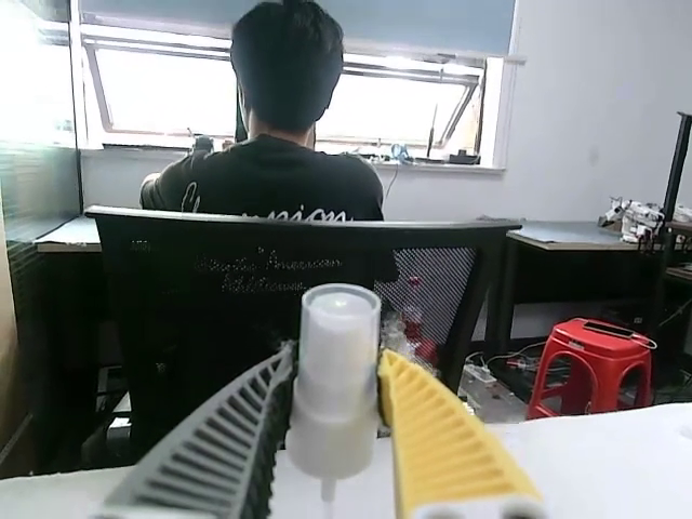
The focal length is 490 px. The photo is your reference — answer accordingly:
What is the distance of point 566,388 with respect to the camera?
1866 millimetres

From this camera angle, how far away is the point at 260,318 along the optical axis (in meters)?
0.558

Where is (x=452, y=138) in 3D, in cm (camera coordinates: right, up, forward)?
(51.8, 59.1, 236.8)

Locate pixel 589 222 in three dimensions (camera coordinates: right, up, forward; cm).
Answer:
(118.6, 18.7, 238.0)

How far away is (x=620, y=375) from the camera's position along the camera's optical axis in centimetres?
162.2

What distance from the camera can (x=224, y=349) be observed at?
1.869ft

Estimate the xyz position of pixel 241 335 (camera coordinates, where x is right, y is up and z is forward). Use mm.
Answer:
(-120, -87, 564)

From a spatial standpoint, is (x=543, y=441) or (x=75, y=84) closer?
(x=543, y=441)

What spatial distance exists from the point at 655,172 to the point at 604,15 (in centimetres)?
77.4

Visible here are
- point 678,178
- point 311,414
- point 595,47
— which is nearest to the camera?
point 311,414

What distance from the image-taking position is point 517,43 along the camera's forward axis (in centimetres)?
212.8

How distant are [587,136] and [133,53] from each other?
6.681 ft

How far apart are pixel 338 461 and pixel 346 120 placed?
2.294 m

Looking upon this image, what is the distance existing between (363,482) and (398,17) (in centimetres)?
203.5

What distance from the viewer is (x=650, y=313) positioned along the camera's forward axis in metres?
2.042

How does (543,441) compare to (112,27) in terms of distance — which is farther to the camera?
(112,27)

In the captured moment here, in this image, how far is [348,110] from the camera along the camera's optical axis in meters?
2.291

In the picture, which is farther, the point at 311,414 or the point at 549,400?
the point at 549,400

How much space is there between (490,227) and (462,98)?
6.325ft

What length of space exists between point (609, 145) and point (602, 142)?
0.125 ft

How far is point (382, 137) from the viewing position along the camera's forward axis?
234.4cm

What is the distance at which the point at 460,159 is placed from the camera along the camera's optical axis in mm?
2268

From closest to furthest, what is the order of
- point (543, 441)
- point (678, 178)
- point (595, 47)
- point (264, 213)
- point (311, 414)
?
1. point (311, 414)
2. point (543, 441)
3. point (264, 213)
4. point (678, 178)
5. point (595, 47)
